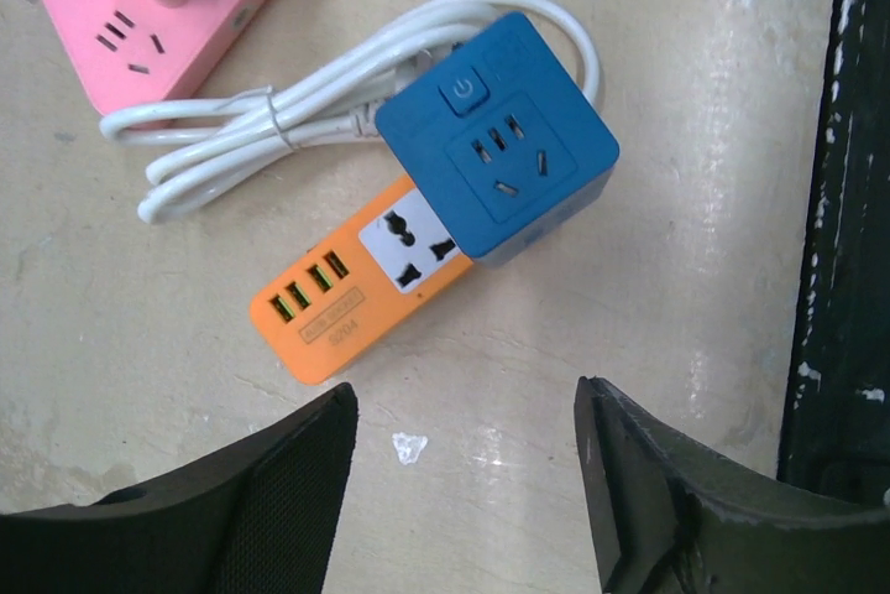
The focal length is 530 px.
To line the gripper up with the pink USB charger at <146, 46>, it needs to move 14.6 cm left.
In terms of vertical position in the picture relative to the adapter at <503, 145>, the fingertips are further down.
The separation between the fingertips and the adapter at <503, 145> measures 7.7 cm.
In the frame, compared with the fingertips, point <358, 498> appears lower.
